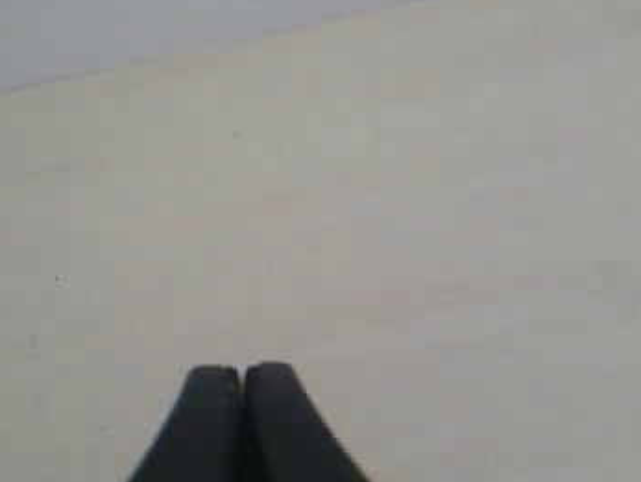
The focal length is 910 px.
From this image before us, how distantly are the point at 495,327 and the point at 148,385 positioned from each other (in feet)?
0.48

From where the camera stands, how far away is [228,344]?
394 mm

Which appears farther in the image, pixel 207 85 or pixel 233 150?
pixel 207 85

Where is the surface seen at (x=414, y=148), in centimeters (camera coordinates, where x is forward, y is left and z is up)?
(51.0, -5.2, 5.1)

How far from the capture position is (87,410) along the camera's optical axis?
368mm

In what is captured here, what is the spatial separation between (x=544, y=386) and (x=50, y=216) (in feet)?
0.92

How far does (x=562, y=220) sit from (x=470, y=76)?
16.3 centimetres

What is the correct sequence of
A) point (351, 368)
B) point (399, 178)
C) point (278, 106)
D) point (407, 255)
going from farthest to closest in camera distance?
point (278, 106)
point (399, 178)
point (407, 255)
point (351, 368)

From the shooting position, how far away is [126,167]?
53.2cm

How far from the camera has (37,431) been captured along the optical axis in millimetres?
362

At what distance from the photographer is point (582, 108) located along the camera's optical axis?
1.725 feet

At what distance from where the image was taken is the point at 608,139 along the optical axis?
495 mm

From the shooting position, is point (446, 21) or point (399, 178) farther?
point (446, 21)

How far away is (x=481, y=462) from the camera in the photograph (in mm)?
332

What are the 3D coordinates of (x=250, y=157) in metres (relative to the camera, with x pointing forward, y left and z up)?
(0.525, 0.041, 0.048)

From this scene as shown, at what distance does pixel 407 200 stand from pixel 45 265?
7.41 inches

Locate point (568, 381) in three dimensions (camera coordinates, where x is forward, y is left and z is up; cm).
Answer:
(36.1, -9.2, -5.2)

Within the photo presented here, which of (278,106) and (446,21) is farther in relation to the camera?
(446,21)

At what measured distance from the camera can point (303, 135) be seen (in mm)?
538

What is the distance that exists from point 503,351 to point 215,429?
29.2cm

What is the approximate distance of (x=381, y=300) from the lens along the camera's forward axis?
1.341 ft

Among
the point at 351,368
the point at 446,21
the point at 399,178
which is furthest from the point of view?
the point at 446,21

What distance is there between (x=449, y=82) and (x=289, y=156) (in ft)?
0.40
